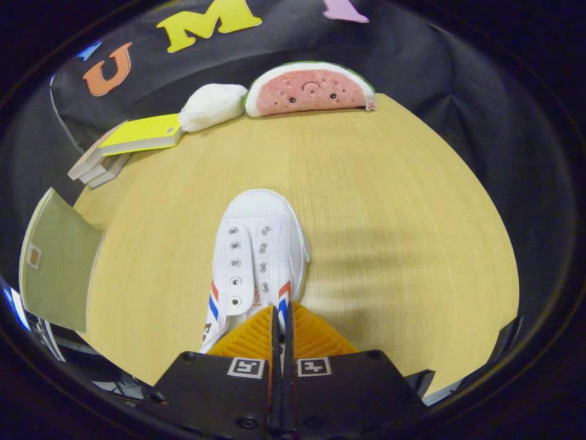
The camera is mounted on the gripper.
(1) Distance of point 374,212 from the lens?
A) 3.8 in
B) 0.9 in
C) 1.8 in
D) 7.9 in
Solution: D
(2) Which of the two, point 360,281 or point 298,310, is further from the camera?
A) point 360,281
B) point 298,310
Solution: A
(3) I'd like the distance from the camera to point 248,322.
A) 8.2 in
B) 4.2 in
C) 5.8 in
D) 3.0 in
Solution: B
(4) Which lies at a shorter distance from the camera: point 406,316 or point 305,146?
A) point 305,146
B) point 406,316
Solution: B
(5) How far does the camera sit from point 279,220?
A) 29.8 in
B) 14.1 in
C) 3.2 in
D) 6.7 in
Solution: D
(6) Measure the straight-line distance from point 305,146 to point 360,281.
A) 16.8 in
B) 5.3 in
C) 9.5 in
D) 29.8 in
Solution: C
